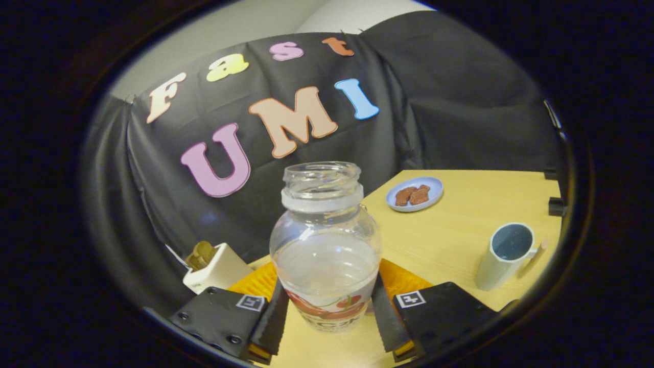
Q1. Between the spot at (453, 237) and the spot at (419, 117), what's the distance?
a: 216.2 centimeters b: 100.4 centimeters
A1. b

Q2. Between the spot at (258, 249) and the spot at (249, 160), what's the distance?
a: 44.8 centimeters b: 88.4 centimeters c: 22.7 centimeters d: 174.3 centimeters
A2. a

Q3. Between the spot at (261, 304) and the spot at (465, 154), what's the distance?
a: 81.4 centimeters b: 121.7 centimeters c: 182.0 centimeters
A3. b

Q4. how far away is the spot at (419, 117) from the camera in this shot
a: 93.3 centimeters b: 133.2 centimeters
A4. a

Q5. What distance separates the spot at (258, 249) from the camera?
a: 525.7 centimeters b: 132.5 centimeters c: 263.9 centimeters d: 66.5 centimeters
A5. d

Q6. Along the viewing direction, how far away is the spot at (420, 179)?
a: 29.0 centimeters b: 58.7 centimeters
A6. b

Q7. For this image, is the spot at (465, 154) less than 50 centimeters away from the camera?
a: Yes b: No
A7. b

